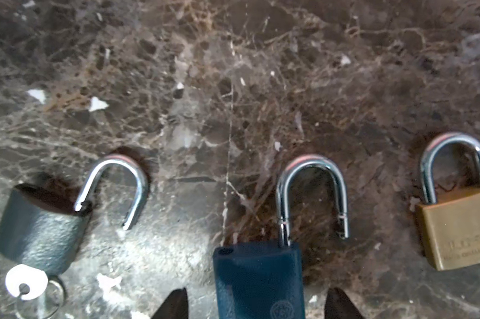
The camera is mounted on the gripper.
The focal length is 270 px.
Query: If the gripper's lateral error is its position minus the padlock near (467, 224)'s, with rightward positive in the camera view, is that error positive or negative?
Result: Negative.
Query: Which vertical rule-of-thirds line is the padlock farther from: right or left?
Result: Left.
